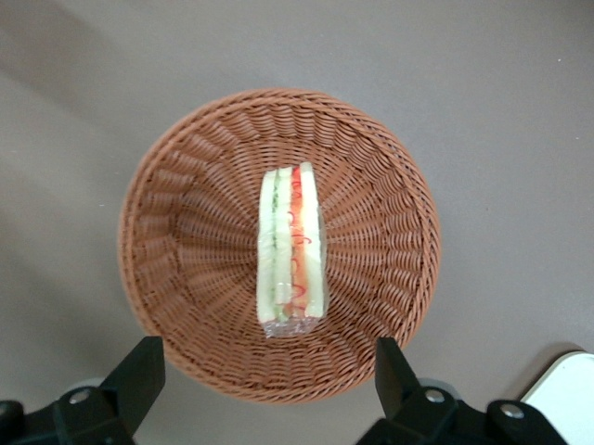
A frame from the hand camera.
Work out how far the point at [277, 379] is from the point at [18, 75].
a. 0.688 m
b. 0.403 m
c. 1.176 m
b

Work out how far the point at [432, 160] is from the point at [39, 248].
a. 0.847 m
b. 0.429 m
b

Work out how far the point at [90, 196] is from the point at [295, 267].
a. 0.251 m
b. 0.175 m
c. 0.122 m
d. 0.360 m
a

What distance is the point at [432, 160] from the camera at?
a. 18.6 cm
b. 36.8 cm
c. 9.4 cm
b

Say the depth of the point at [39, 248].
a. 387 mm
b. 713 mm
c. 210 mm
a

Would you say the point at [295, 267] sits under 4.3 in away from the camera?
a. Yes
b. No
b

